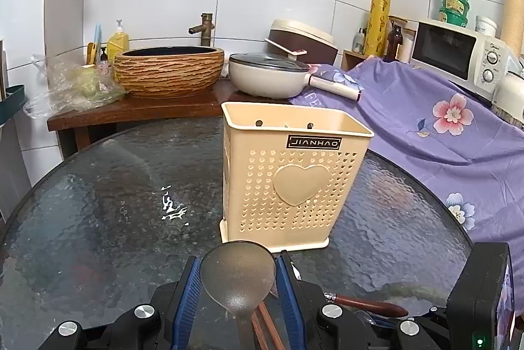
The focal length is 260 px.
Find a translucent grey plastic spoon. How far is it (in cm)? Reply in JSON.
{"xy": [236, 272], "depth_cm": 13.2}
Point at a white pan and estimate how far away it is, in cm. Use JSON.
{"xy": [270, 76], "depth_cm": 74.8}
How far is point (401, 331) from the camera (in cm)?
6.2
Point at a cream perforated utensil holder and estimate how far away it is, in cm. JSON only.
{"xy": [291, 161], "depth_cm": 22.9}
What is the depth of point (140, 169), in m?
0.43
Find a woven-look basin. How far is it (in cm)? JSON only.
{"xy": [165, 72], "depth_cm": 67.8}
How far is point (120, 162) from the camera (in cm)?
44.3
